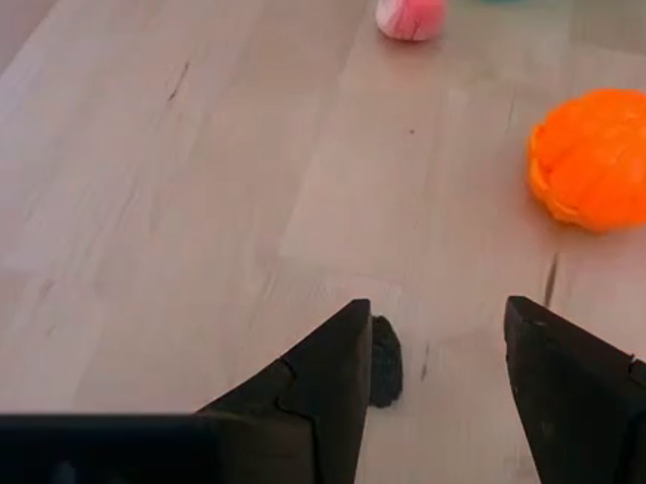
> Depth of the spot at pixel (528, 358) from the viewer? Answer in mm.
82 millimetres.
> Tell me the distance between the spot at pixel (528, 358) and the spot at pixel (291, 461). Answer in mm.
51 millimetres.
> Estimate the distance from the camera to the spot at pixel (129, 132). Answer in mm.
203 millimetres.
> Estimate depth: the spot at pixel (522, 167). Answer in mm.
184 millimetres.
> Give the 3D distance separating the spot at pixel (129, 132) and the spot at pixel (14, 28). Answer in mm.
82 millimetres.
